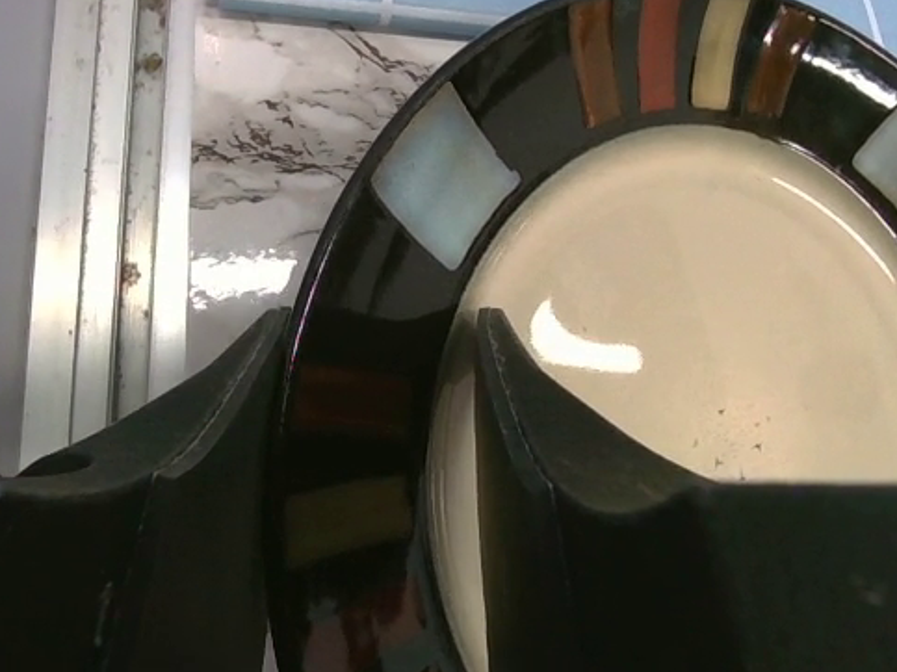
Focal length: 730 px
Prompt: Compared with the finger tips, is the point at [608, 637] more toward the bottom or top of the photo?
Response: The point at [608, 637] is nearer the bottom of the photo than the finger tips.

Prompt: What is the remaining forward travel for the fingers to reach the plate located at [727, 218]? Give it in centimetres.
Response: That'd be 4 cm.

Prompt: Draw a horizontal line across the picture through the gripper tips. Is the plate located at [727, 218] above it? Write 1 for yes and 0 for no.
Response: 1.

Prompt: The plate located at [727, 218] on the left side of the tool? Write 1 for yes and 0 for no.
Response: 0

